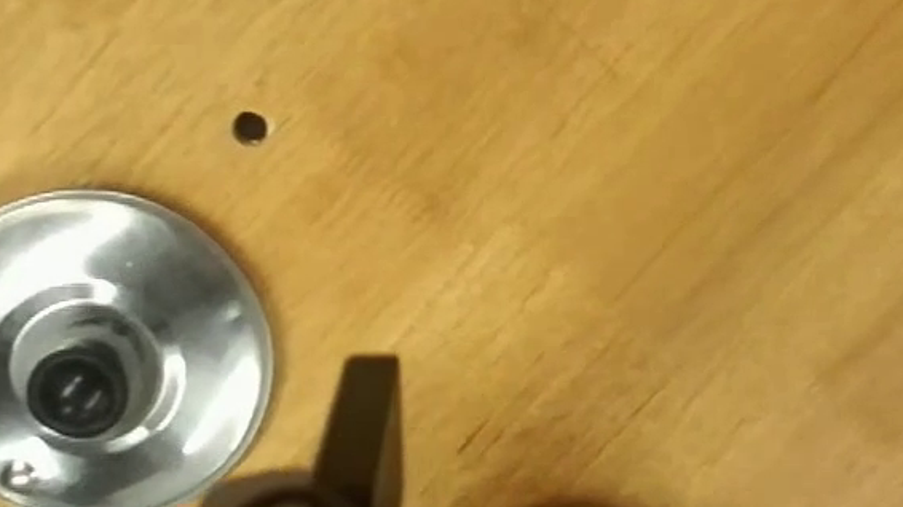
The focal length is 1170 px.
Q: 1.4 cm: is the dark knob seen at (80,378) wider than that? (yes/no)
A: yes
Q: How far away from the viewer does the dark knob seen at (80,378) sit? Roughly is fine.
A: It's 0.30 m away.
